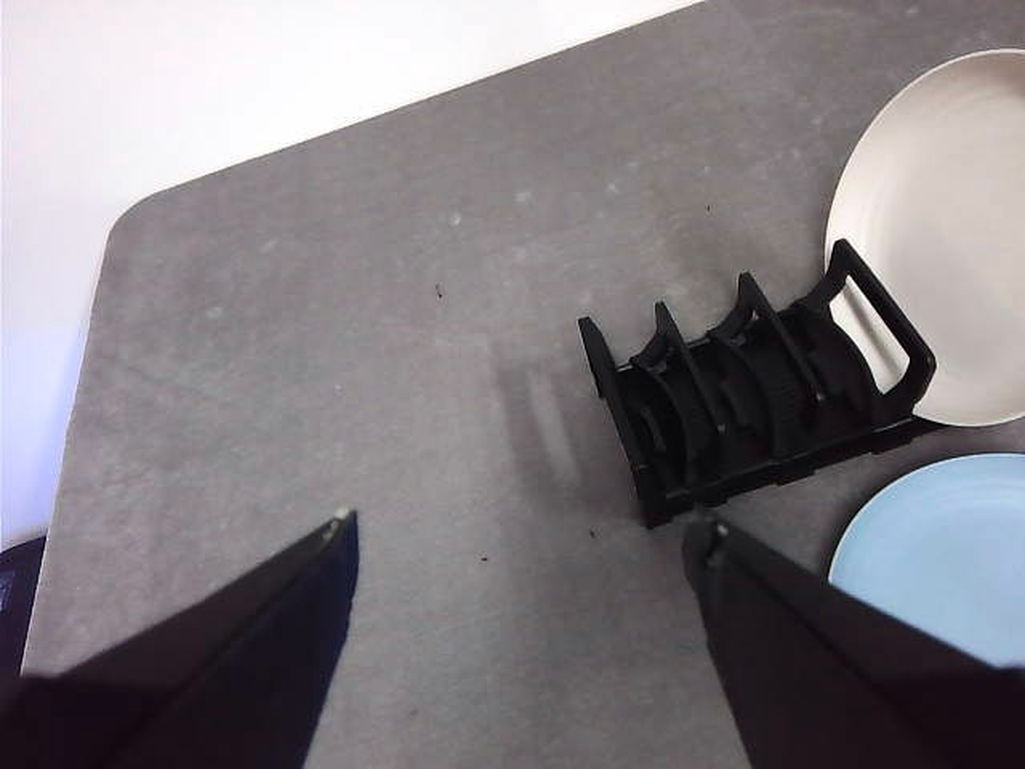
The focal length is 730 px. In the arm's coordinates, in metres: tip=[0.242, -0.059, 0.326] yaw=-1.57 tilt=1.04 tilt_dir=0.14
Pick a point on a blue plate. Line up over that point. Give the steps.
Blue plate: pixel (931, 553)
Spot straight below the gripper: below the image
Offset right in the image ≈ 0.164 m
Offset up in the image ≈ 0.120 m
Image right, in the arm's axes = (cos(yaw), sin(yaw)) = (cos(-1.57), sin(-1.57)) = (0.001, -1.000)
Image up, in the arm's axes = (-sin(yaw), cos(yaw)) = (1.000, 0.001)
Move = offset right · image right + offset up · image up = 0.164 · (0.001, -1.000) + 0.120 · (1.000, 0.001) = (0.120, -0.164) m
New position = tip + move = (0.242, -0.059) + (0.120, -0.164) = (0.362, -0.223) m
Length of the move = √(0.120² + (-0.164)²) = 0.203 m
Already lined up (within 0.02 m)? 0.203 ≥ 0.02, so no
